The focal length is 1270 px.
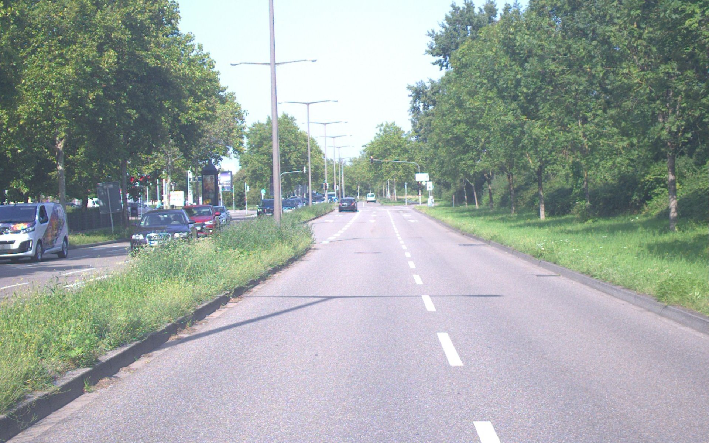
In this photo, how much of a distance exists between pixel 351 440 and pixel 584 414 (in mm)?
1923

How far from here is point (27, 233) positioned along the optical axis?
127 ft

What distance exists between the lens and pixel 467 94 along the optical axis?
66.4m

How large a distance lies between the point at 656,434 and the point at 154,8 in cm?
5239

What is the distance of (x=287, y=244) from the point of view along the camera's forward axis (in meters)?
30.0

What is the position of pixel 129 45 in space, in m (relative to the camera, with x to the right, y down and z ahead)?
(-10.34, -7.95, 58.87)

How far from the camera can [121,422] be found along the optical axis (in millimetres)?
8767

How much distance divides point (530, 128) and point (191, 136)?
31.8 meters

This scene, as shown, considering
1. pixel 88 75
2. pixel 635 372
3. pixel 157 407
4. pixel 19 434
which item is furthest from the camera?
pixel 88 75

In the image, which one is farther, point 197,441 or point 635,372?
point 635,372

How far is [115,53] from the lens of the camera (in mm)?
58407

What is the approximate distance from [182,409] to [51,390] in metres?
0.98

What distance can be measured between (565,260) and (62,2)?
36073 mm

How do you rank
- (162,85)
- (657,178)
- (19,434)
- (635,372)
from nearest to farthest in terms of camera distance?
(19,434), (635,372), (657,178), (162,85)

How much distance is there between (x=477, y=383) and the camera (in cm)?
1075

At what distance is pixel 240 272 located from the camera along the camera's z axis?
66.2 feet

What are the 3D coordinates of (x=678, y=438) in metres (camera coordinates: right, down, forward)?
(2.13, 1.44, 8.25)

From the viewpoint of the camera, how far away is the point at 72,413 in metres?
9.28

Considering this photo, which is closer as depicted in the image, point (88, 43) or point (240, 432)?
point (240, 432)

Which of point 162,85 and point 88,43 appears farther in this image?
point 162,85

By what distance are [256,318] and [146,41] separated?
4426 centimetres

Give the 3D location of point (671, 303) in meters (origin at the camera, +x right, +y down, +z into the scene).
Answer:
(4.30, 1.16, 17.06)

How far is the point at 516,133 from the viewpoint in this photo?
52265 millimetres
